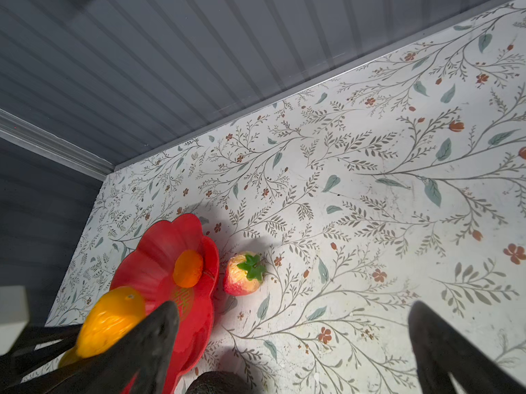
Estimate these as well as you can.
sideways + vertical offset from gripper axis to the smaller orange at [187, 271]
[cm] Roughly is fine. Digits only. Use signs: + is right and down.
[-16, 19]

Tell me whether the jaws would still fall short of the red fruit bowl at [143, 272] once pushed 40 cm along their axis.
no

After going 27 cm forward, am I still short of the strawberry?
no

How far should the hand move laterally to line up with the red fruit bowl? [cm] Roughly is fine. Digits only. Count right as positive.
-27

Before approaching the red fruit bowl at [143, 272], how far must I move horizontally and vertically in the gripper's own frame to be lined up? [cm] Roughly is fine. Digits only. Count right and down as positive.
[-27, 24]

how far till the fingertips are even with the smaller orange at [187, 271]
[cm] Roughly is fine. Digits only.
20

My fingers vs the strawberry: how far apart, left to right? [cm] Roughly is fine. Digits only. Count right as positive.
-6

